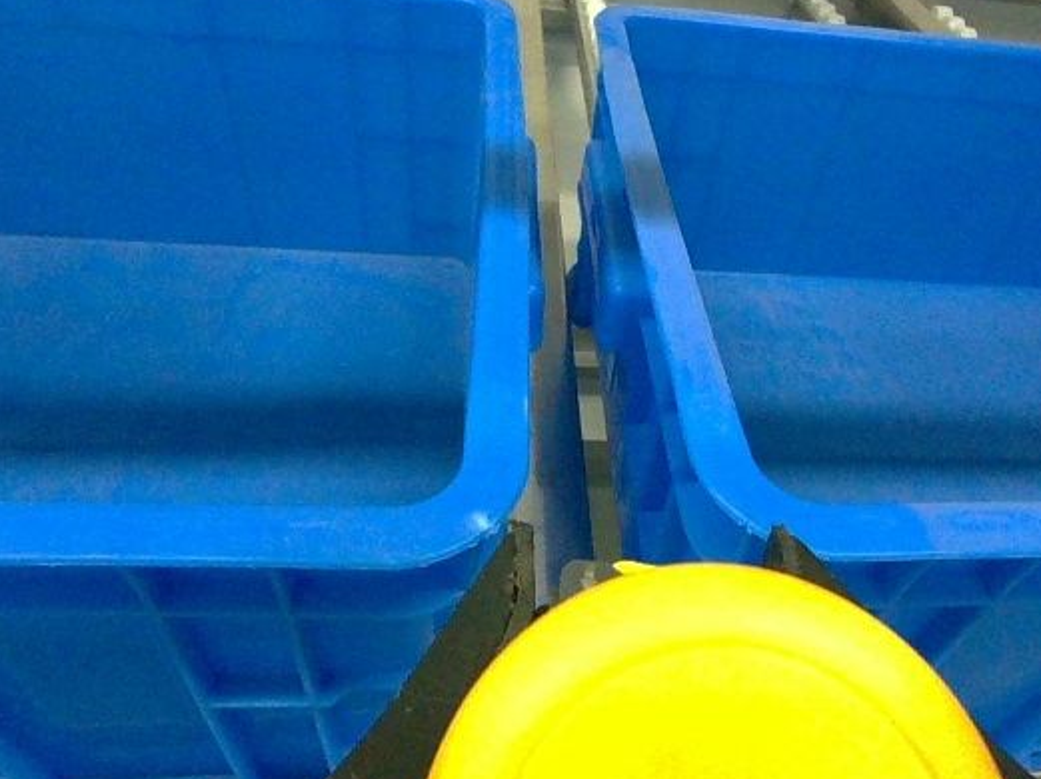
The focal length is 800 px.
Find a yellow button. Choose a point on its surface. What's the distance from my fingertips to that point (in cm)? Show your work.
Where the fingertips would meet: pixel (650, 562), depth ≈ 10.1 cm
Yellow button: pixel (722, 710), depth ≈ 6.8 cm
Ahead = object depth − fingertip depth = 6.8 − 10.1 = -3.3 cm
Right of the fingertips ≈ 0.3 cm
Down from the fingertips ≈ 0.5 cm
Distance = √(ahead² + right² + down²) = √((-3.3)² + 0.3² + 0.5²) = 3.4 cm
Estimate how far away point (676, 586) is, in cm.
7.9
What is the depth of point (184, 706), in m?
0.215
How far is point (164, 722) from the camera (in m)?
0.222
